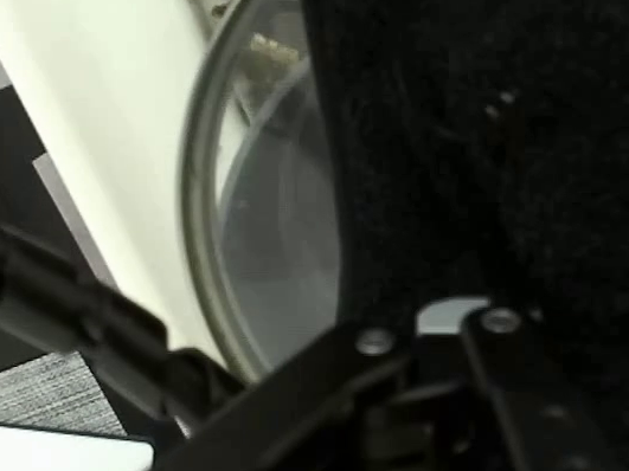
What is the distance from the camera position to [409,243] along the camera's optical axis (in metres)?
0.149

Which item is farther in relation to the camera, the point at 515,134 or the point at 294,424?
the point at 515,134

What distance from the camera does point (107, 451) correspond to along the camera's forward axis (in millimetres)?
592

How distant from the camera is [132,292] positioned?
1.247 feet

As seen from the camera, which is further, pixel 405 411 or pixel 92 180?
pixel 92 180

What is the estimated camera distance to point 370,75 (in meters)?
0.138

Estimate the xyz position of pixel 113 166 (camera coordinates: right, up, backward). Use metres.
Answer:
(-0.080, 0.028, -0.361)

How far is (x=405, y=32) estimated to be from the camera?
134mm

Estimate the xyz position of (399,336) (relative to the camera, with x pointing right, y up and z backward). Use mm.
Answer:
(12, -15, -126)

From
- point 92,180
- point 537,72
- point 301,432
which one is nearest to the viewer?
point 301,432

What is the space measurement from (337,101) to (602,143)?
4.3cm

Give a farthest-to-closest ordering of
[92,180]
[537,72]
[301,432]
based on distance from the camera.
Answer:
1. [92,180]
2. [537,72]
3. [301,432]

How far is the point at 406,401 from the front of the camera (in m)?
0.118

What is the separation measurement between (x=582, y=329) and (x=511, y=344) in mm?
29

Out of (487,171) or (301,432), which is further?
(487,171)

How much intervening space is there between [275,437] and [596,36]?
0.237ft

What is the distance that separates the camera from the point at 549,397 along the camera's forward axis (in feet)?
0.330

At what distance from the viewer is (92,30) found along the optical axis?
0.344 meters

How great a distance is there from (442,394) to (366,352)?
0.012m

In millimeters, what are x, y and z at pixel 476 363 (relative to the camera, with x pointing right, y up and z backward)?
(22, -17, -116)

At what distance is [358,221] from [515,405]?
0.188 ft

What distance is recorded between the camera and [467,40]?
0.131 metres
